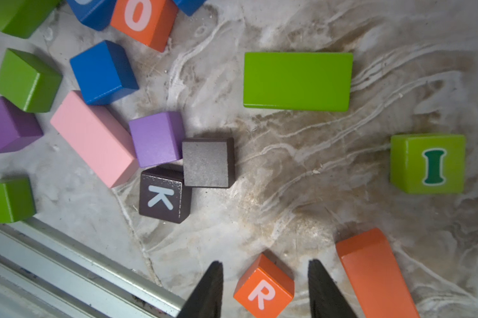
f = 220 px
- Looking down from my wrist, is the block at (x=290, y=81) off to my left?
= no
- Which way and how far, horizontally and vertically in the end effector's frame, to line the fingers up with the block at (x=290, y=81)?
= 1.2 centimetres right; 6.6 centimetres up
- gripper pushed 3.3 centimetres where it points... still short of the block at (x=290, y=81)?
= yes
